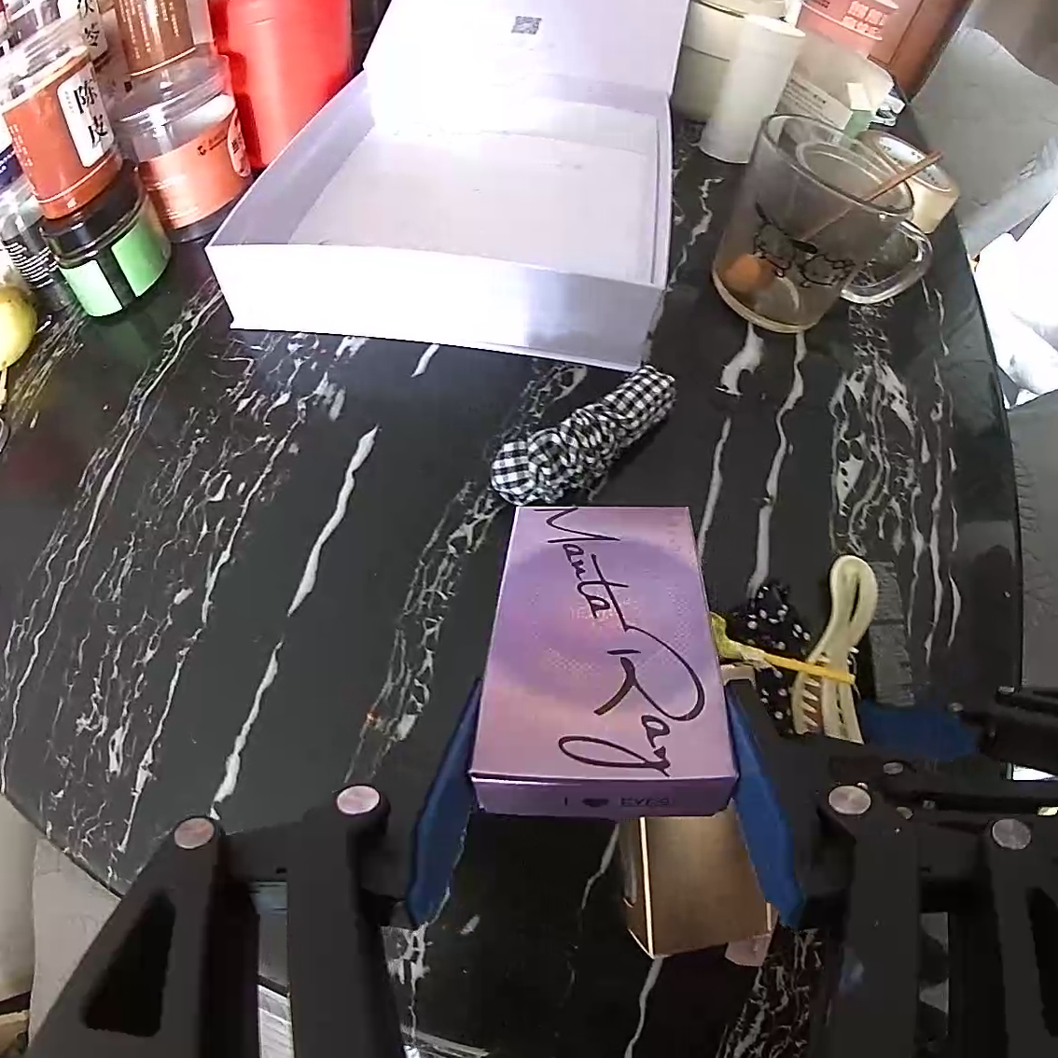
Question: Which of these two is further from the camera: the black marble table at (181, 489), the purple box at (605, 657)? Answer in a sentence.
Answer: Of the pair the black marble table and the purple box at (605, 657), the one farther out is the black marble table.

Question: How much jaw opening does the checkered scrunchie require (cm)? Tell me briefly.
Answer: The estimated width of the checkered scrunchie is 3.0 centimeters.

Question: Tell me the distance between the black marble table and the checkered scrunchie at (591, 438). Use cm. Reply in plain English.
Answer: Straight-line distance, the black marble table to the checkered scrunchie: 19.4 centimeters.

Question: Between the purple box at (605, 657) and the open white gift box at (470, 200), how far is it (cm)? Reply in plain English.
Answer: Straight-line distance, the open white gift box at (470, 200) to the purple box at (605, 657): 31.5 centimeters.

